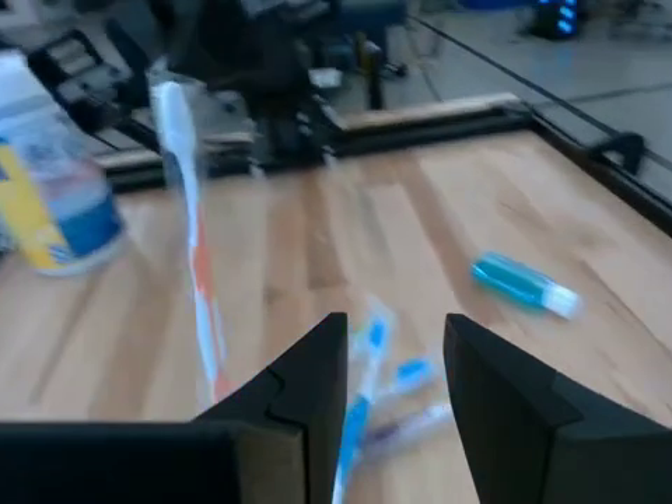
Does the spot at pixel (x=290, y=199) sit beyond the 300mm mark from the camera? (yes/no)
Yes.
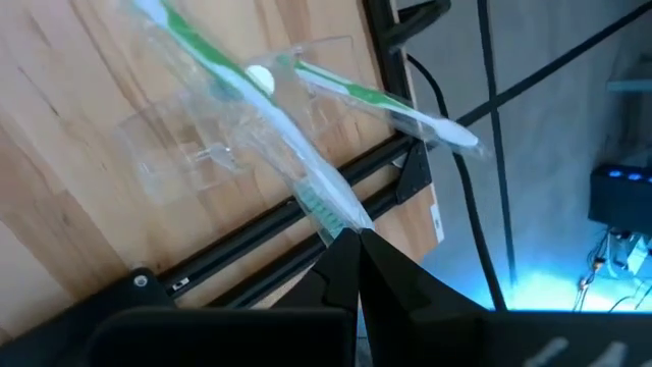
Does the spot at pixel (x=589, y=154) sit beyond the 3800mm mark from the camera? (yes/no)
No.
